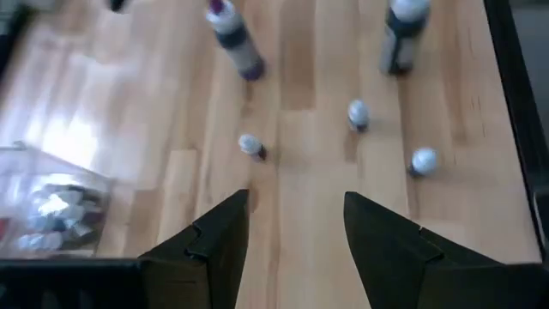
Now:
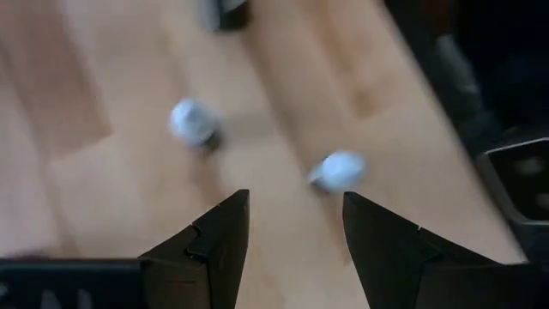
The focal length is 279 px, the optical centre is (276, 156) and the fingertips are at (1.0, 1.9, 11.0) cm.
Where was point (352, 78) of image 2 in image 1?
[460, 123]
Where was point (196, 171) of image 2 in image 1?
[347, 140]
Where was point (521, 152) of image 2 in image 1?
out of view
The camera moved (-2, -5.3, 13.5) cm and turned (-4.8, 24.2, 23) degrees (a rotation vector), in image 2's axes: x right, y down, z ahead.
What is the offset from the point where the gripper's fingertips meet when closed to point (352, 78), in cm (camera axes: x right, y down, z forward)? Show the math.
In image 1: (460, 123)
Lens distortion: small
Without the rotation = (460, 123) rotated by (4.8, -24.2, -23) degrees = (299, 67)
Disparity in x = 299 - 352 = -53 px
Pixels from centre = 299 - 276 = 23 px
Depth = (focal length * move right - pixels from centre * move ahead) / disparity = (279 * (-2) - 23 * 13.5) / (-53) = (-558 - 310.5) / (-53) = -868.5 / (-53) = 16.4 cm
Right of the camera = (x - centre x) * depth / focal length = (352 - 276) * 16.4 / 279 = 4.5 cm
Down from the camera = (y - centre y) * depth / focal length = (78 - 156) * 16.4 / 279 = -4.6 cm
Offset = (right, down, depth) - fingertips = (4.5, -4.6, 16.4) - (1.0, 1.9, 11.0) = (3.5, -6.5, 5.4) cm
If I closed now, would that point be between the fingertips? no
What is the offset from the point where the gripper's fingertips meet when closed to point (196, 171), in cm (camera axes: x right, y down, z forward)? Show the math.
In image 1: (347, 140)
Lens distortion: small
Without the rotation = (347, 140) rotated by (4.8, -24.2, -23) degrees = (214, 114)
Disparity in y = 114 - 171 = -57 px
Pixels from centre = 114 - 156 = -42 px
Depth = (focal length * move down - pixels from centre * move ahead) / disparity = (279 * (-5.3) - (-42) * 13.5) / (-57) = (-1478.7 - (-567)) / (-57) = -911.7 / (-57) = 16.0 cm
Right of the camera = (x - centre x) * depth / focal length = (196 - 276) * 16.0 / 279 = -4.6 cm
Down from the camera = (y - centre y) * depth / focal length = (171 - 156) * 16.0 / 279 = 0.9 cm
Offset = (right, down, depth) - fingertips = (-4.6, 0.9, 16.0) - (1.0, 1.9, 11.0) = (-5.6, -1.0, 5.0) cm
If I closed now, would that point be between the fingertips? no
